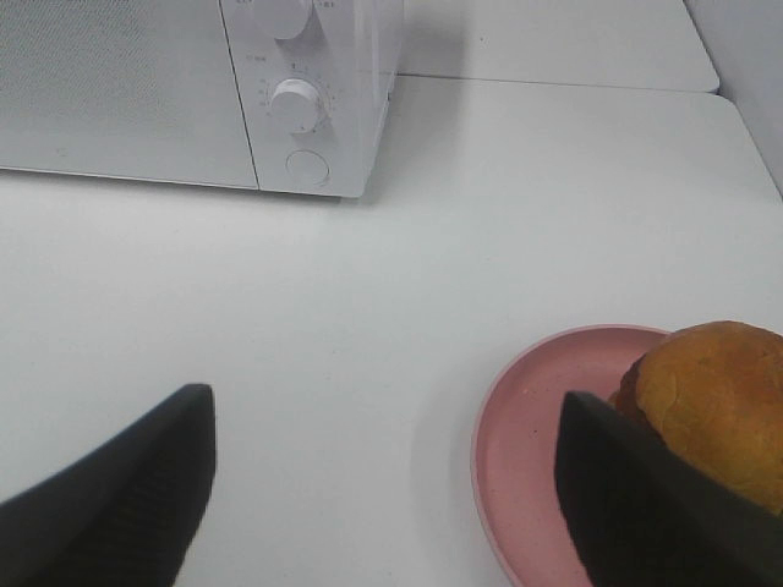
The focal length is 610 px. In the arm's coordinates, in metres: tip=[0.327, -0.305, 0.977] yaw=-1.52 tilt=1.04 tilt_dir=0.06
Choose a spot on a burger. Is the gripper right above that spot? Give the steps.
Burger: pixel (716, 404)
Spot straight below the gripper: below the picture
Error right in the picture ≈ 0.133 m
Error up in the picture ≈ 0.075 m
Picture right, in the arm's axes = (cos(yaw), sin(yaw)) = (cos(-1.52), sin(-1.52)) = (0.051, -0.999)
Picture up, in the arm's axes = (-sin(yaw), cos(yaw)) = (0.999, 0.051)
Move = error right * picture right + error up * picture up = 0.133 * (0.051, -0.999) + 0.075 * (0.999, 0.051) = (0.082, -0.129) m
Target = tip + move = (0.327, -0.305) + (0.082, -0.129) = (0.409, -0.434) m
Length of the move = sqrt(0.082^2 + (-0.129)^2) = 0.153 m
Lined up (within 0.02 m)? 0.153 >= 0.02, so no
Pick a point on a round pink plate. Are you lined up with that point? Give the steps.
Round pink plate: pixel (540, 440)
Spot straight below the gripper: below the picture
Error right in the picture ≈ 0.088 m
Error up in the picture ≈ 0.107 m
Picture right, in the arm's axes = (cos(yaw), sin(yaw)) = (cos(-1.52), sin(-1.52)) = (0.051, -0.999)
Picture up, in the arm's axes = (-sin(yaw), cos(yaw)) = (0.999, 0.051)
Move = error right * picture right + error up * picture up = 0.088 * (0.051, -0.999) + 0.107 * (0.999, 0.051) = (0.111, -0.082) m
Target = tip + move = (0.327, -0.305) + (0.111, -0.082) = (0.438, -0.387) m
Length of the move = sqrt(0.111^2 + (-0.082)^2) = 0.138 m
Lined up (within 0.02 m)? 0.138 >= 0.02, so no
